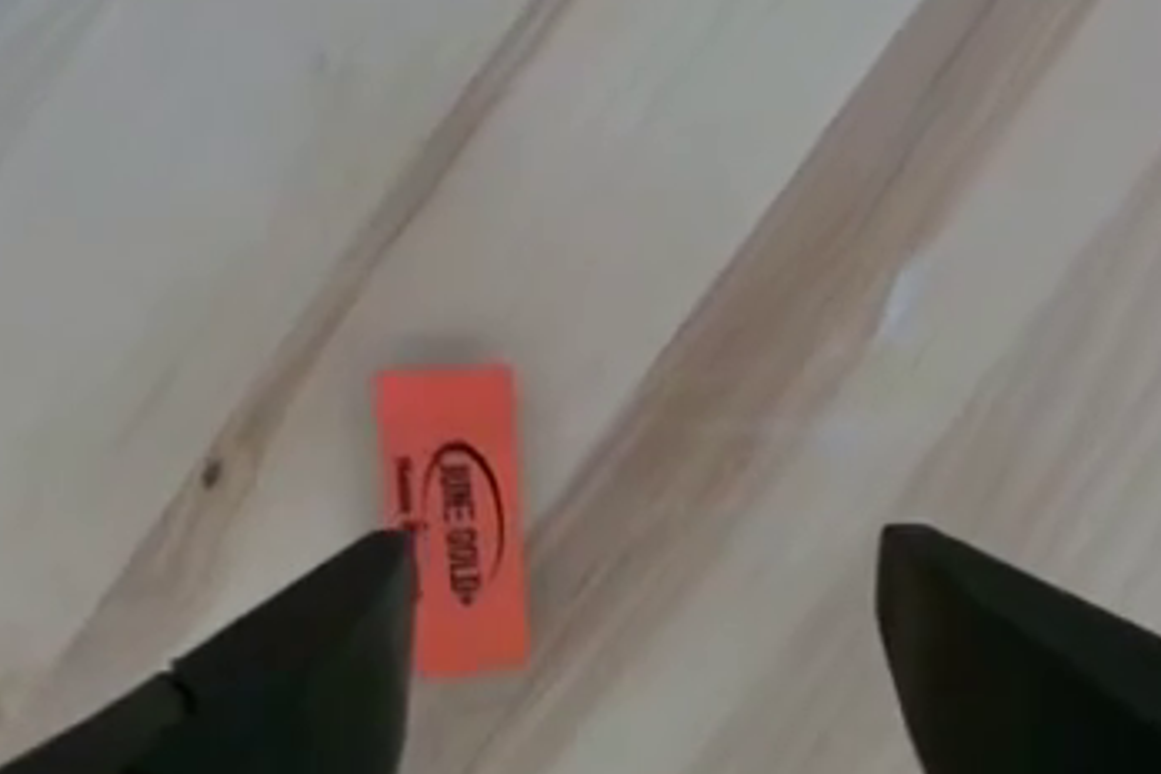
A ruler laid along the small red-orange eraser would read about 4.7 cm.
The span of the small red-orange eraser from edge to edge is 1.8 cm.
Judging by eye, the small red-orange eraser is 15.8 cm from the camera.
